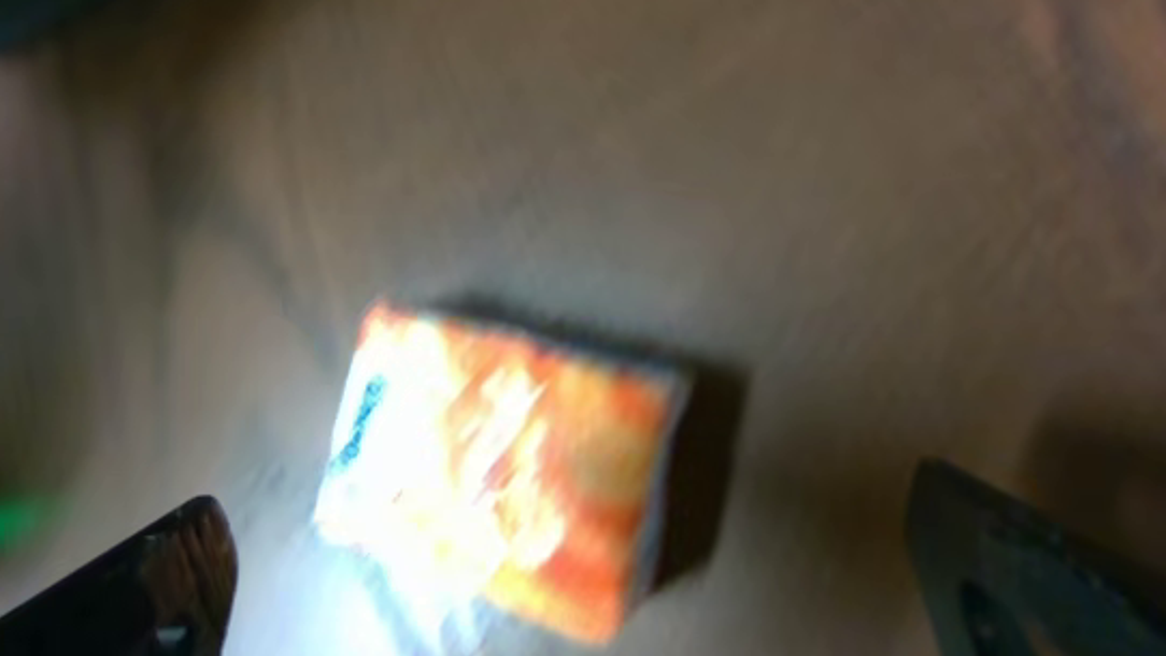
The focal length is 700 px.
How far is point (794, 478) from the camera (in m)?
0.150
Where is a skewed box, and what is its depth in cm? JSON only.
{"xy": [510, 467], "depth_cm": 14.1}
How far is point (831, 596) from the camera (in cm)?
14.5
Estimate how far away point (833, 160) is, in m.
0.156
